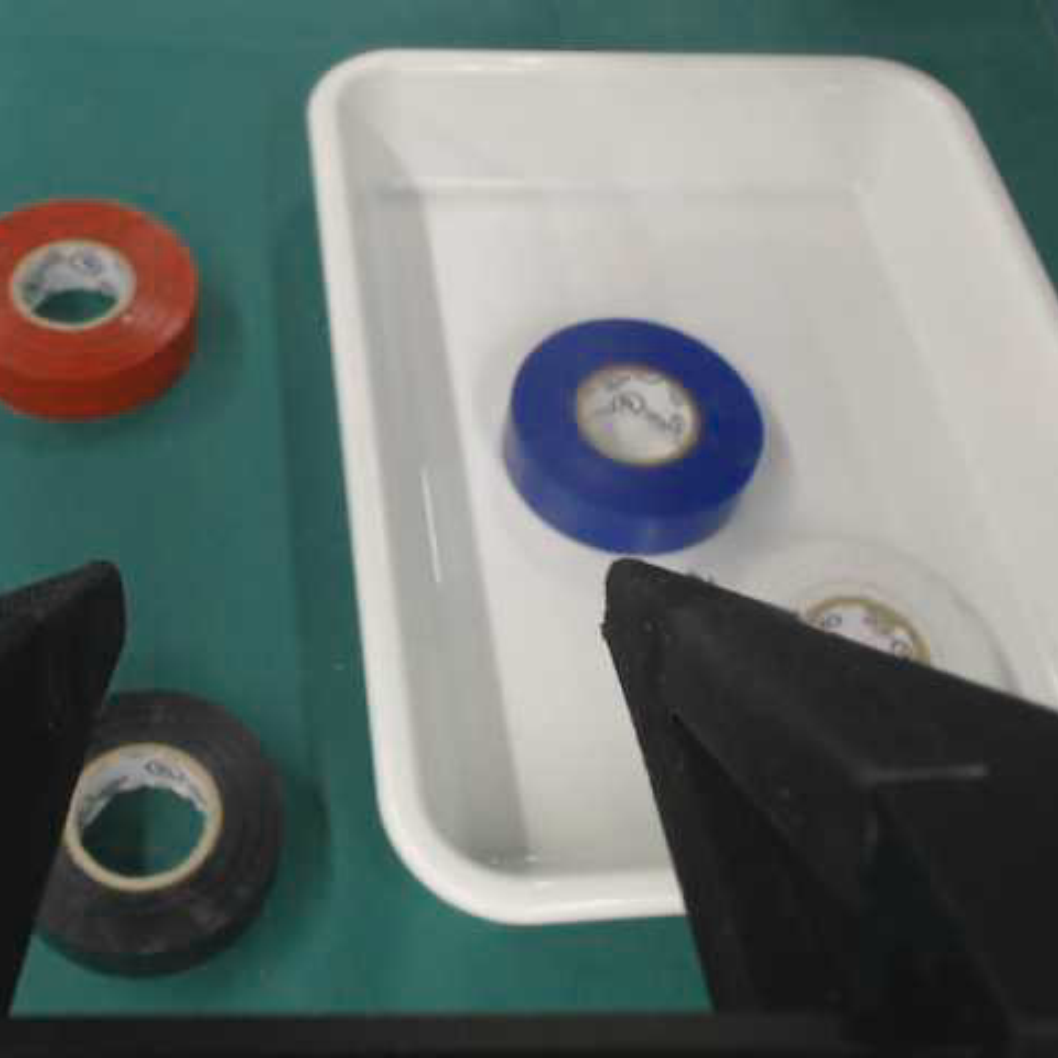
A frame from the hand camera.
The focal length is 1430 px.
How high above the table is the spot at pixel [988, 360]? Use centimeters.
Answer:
1.7 cm
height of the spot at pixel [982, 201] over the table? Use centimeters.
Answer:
3.7 cm
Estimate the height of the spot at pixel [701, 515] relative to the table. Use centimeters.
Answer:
2.0 cm
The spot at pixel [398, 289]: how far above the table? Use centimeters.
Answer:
0.0 cm
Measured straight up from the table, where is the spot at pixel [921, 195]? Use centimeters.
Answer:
2.0 cm
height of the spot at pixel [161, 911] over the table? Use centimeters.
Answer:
1.7 cm
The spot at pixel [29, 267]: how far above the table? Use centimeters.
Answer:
1.6 cm
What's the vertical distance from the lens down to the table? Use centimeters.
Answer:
32.9 cm
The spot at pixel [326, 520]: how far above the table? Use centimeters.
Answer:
0.0 cm
